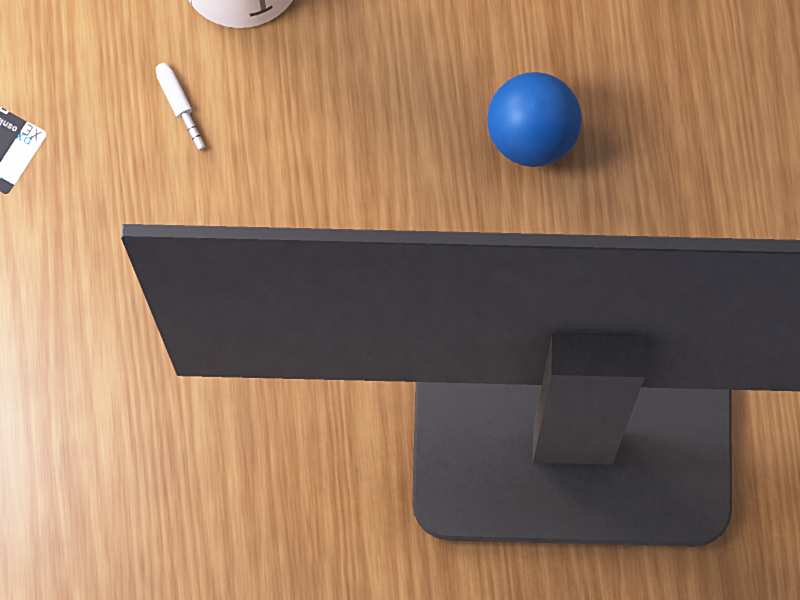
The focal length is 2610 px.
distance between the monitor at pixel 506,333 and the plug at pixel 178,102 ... 0.42 m.
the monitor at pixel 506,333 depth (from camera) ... 1.55 m.
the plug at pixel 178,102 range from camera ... 1.87 m.
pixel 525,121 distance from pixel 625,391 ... 0.30 m.
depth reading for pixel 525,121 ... 1.81 m.
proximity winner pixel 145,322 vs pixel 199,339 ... Pixel 199,339.
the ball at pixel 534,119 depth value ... 1.81 m.
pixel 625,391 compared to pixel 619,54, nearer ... Pixel 625,391.
